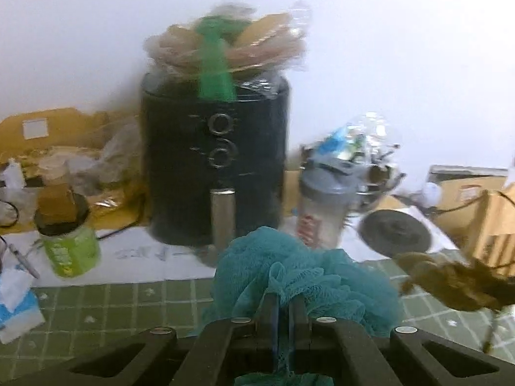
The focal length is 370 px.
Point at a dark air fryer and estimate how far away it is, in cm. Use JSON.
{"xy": [215, 158], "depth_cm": 51.0}
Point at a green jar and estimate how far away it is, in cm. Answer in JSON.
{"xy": [71, 244], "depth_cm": 48.3}
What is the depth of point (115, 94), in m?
0.764
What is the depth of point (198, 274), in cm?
56.9
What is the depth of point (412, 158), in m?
1.028
